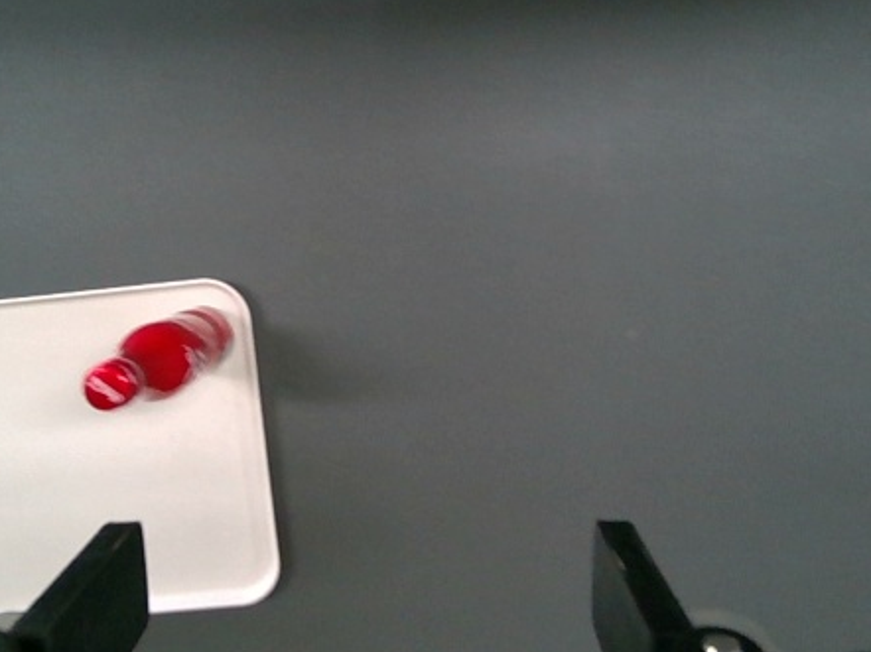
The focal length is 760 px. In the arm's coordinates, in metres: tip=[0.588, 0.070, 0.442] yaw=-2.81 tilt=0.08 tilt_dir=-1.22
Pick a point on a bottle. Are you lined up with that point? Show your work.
Bottle: at (166, 353)
Going straight down, the gripper lands at: (401, 312)
Gap right in the image ≈ -0.147 m
Gap up in the image ≈ -0.011 m
Image right, in the arm's axes = (cos(yaw), sin(yaw)) = (cos(-2.81), sin(-2.81)) = (-0.946, -0.326)
Image up, in the arm's axes = (-sin(yaw), cos(yaw)) = (0.326, -0.946)
Move = gap right × image right + gap up × image up = -0.147 × (-0.946, -0.326) + (-0.011) × (0.326, -0.946) = (0.135, 0.058) m
Goal = tip + move = (0.588, 0.070) + (0.135, 0.058) = (0.723, 0.128) m
Distance to move = √(0.135² + 0.058²) = 0.147 m
Lined up (within 0.02 m)? 0.147 ≥ 0.02, so no
